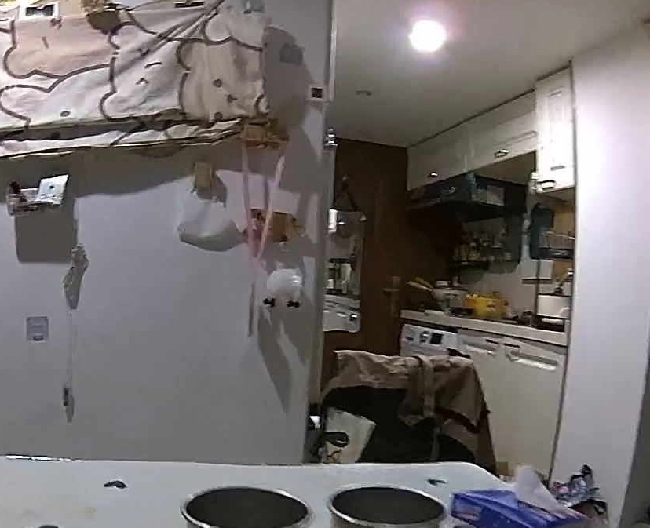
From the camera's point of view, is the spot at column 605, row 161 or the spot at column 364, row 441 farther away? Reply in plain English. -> The spot at column 605, row 161, it's more distant.
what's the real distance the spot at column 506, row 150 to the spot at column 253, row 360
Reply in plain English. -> Somewhere around 1.80 meters.
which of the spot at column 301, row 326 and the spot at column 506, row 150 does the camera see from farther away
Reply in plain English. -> The spot at column 506, row 150, I'd say.
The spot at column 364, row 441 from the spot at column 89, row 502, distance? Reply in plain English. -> It's about 0.86 meters.
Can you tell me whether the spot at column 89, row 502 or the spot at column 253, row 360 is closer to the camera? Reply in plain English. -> The spot at column 89, row 502 is the nearer one.
